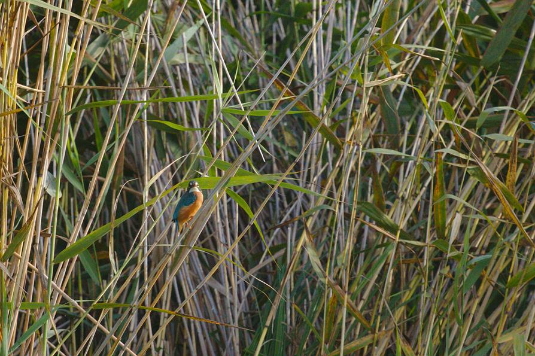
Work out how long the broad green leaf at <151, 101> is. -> Approximately 0.47 m.
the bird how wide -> 0.06 m or so.
